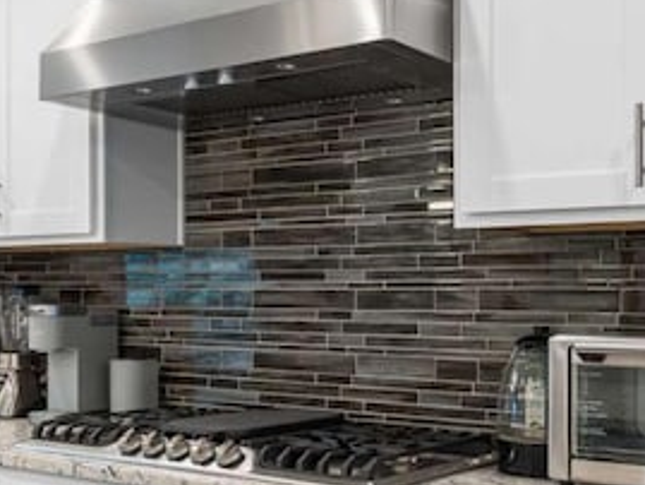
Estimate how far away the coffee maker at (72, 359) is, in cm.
307.6
